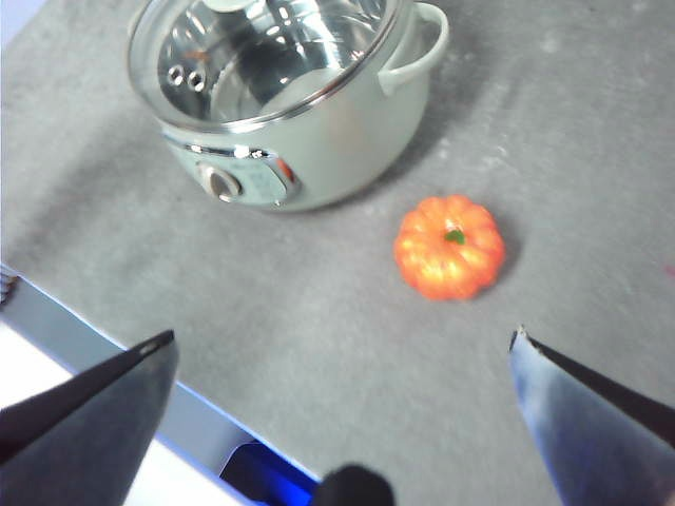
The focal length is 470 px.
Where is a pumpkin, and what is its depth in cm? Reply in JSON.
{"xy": [450, 248], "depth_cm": 35.0}
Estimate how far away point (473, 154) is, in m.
0.436
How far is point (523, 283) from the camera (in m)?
0.375
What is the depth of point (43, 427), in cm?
7.8
